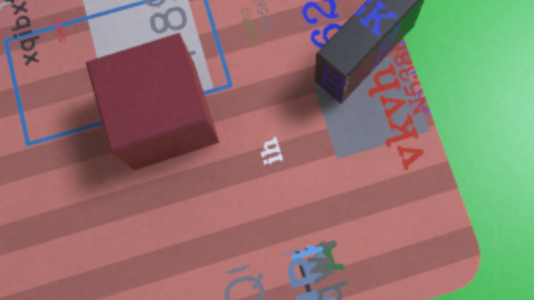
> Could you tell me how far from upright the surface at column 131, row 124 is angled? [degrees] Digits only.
90
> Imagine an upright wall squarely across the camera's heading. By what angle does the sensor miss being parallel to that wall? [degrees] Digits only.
77
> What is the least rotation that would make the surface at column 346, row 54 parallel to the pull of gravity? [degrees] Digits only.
90
